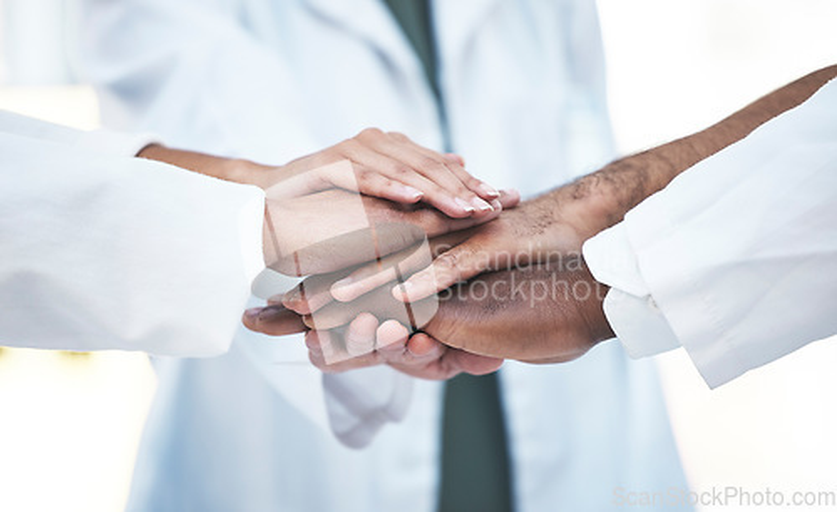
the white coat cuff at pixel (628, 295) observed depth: 70.1 cm
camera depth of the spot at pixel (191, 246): 69.2 cm
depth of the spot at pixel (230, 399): 90.0 cm
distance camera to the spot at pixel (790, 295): 66.4 cm
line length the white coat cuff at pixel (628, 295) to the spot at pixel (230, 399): 39.1 cm
